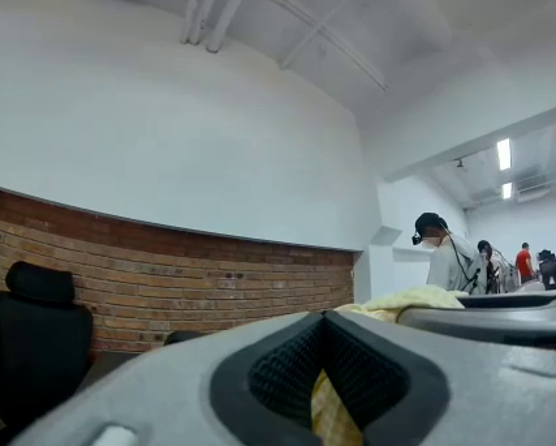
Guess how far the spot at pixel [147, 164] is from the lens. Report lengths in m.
0.991 m
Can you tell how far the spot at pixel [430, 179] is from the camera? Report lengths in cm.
316.2 cm
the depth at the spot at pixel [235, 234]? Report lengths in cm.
117.1 cm
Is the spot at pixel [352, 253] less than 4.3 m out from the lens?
Yes
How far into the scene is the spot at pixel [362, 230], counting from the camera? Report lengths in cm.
170.4 cm
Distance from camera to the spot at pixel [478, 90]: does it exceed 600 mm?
Yes
